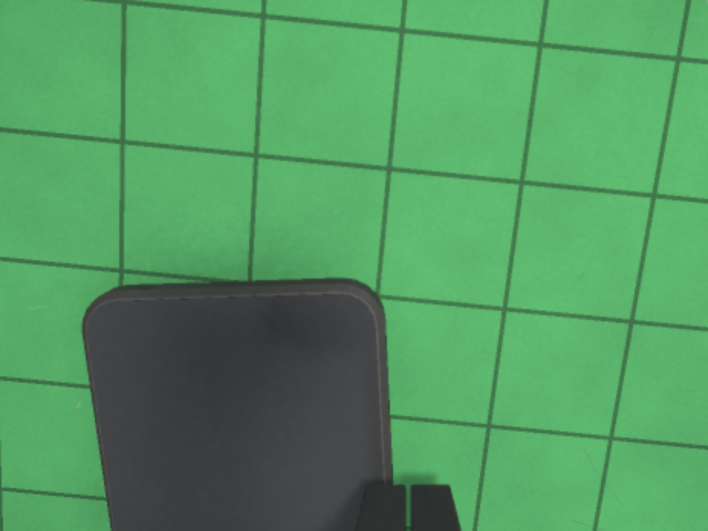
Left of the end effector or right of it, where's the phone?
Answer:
left
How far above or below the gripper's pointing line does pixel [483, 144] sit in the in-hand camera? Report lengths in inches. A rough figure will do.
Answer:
up: 3
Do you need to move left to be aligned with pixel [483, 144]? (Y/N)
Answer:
N.
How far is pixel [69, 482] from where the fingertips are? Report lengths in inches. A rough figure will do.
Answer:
3
